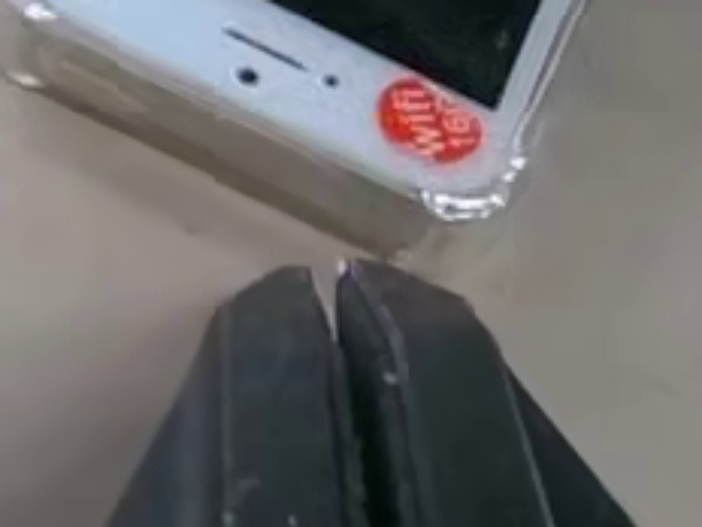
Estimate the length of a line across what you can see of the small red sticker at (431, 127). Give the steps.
True size ≈ 1.0 cm
Opposite edges: (379, 94), (471, 153)
Apparent size = sqrt((471 - 379)^2 + (153 - 94)^2) = 109 px
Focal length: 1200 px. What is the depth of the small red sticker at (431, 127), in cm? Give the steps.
Depth = focal length * true size / apparent size = 1200 * 1.0 / 109 = 11.0 cm
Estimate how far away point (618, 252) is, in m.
0.126
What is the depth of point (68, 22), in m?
0.112
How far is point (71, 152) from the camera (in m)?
0.115
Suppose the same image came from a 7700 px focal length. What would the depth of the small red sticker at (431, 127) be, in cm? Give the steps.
Depth = focal length * true size / apparent size = 7700 * 1.0 / 109 = 70.6 cm
